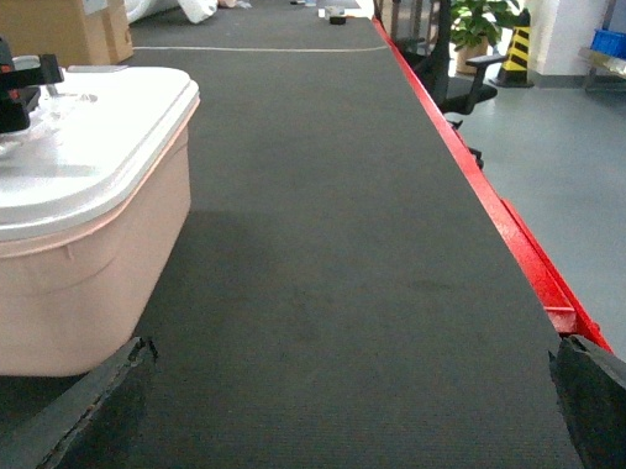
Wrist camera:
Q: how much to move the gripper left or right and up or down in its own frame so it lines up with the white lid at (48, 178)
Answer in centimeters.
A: left by 16.6 cm, then down by 4.5 cm
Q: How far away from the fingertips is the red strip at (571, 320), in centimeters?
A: ~43.0 cm
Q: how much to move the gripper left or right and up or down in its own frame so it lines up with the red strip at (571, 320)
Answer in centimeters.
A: right by 23.2 cm, then down by 22.3 cm
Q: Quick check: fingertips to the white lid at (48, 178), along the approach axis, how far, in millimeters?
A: ~194 mm
